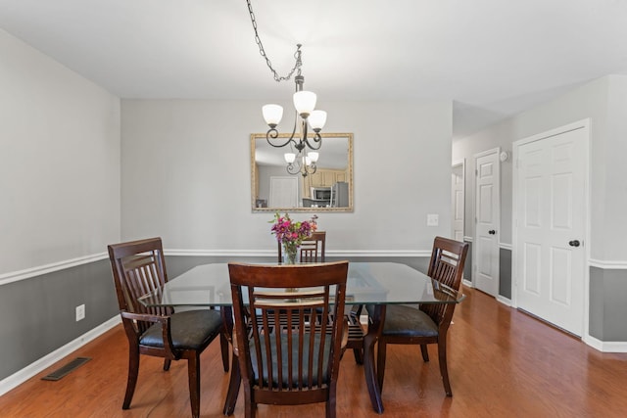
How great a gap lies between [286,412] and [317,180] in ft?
6.80

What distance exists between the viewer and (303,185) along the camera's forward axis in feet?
10.9

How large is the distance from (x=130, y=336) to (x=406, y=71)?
106 inches

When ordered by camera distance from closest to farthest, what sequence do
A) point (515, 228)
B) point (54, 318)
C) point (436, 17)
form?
1. point (436, 17)
2. point (54, 318)
3. point (515, 228)

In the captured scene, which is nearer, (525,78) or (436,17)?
(436,17)

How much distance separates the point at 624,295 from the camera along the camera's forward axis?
2701 mm

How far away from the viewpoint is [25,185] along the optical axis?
2230mm

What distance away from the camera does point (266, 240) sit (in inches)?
131

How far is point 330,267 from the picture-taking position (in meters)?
1.25

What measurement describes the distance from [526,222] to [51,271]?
14.9ft

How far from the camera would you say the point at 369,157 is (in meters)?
3.34

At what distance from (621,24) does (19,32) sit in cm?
376

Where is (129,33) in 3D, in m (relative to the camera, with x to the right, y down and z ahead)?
(-1.18, -1.13, 2.08)

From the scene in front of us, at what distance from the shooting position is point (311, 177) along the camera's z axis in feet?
10.8

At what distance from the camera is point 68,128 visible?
8.55ft

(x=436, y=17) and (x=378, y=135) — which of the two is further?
(x=378, y=135)

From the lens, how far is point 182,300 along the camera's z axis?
177 centimetres

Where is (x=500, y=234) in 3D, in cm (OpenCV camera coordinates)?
(236, 32, 408)

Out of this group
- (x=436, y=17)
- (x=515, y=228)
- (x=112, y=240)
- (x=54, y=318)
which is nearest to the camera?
(x=436, y=17)

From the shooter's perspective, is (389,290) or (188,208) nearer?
(389,290)

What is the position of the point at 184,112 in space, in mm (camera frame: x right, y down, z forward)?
(-1325, -998, 3320)

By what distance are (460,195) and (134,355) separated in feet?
16.2

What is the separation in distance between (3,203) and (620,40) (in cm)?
417
